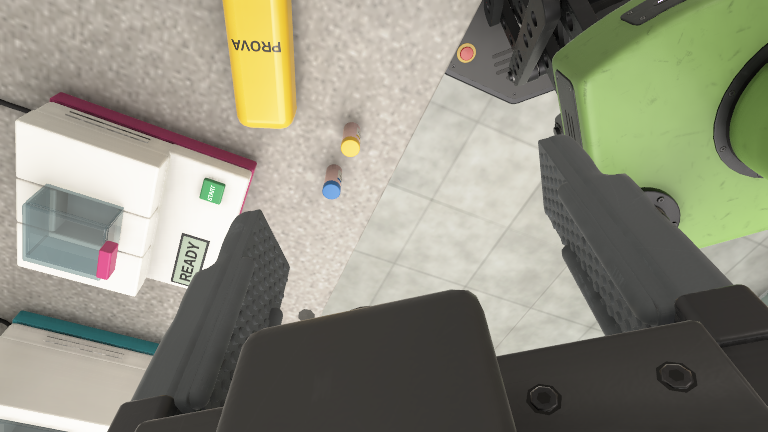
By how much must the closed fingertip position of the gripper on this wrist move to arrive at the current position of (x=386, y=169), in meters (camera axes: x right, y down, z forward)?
(-0.004, -0.055, 0.404)

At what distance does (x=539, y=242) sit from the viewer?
5.876 ft

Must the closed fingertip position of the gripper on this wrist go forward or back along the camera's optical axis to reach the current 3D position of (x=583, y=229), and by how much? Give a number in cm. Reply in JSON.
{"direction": "back", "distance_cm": 5.1}

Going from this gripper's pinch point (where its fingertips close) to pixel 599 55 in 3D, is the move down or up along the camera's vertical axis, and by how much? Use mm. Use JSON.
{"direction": "up", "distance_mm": 132}

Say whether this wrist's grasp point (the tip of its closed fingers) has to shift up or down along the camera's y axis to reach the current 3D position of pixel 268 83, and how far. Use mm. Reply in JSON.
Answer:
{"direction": "up", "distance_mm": 129}

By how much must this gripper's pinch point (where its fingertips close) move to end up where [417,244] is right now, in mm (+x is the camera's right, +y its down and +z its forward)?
(126, 115, 1625)

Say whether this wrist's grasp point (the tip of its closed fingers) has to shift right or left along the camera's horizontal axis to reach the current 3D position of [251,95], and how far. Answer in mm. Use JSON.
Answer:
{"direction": "left", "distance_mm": 141}

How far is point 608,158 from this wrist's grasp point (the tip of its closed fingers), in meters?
0.331

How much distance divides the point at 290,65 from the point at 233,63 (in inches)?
2.15

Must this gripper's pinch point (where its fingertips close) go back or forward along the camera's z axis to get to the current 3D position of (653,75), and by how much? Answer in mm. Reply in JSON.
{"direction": "forward", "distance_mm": 215}

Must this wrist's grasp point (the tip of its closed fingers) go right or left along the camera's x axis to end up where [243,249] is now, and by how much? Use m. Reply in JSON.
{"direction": "left", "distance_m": 0.050}

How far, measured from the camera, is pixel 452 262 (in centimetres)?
183.9

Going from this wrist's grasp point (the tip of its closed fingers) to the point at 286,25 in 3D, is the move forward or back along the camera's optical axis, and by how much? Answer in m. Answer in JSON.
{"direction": "forward", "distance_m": 0.268}

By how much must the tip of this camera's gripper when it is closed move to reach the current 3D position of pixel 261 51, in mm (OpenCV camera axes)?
(-124, -155, 273)

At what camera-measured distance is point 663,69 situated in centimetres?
37.1

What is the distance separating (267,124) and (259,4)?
4.58 inches

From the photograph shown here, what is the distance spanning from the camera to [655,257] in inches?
3.58

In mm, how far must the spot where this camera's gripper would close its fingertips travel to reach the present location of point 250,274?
56

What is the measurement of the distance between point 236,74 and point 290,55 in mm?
56

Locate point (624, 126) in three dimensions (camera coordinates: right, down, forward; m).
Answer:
(0.213, -0.079, 0.398)
